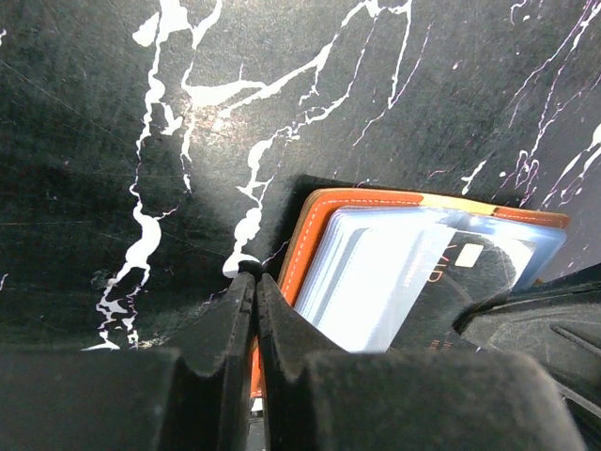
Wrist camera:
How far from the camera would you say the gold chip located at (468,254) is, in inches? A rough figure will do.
7 in
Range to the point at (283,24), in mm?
104 mm
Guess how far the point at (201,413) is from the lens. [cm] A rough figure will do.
5 cm
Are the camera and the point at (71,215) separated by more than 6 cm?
Yes
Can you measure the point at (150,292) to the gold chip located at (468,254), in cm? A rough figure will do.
13 cm
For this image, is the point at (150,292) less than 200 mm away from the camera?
Yes
